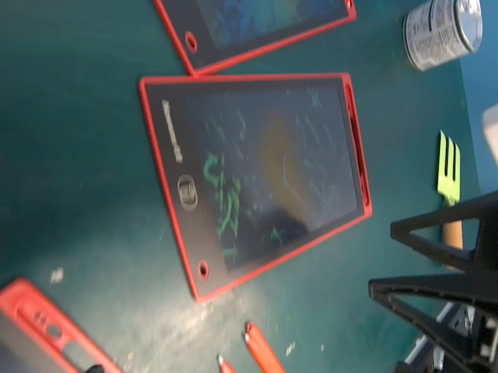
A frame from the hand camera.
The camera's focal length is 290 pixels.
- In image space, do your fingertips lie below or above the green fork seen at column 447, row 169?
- below
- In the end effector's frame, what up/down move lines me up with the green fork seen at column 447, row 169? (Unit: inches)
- down 2.2 in
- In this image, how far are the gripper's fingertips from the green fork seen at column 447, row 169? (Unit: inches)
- 17.6 in
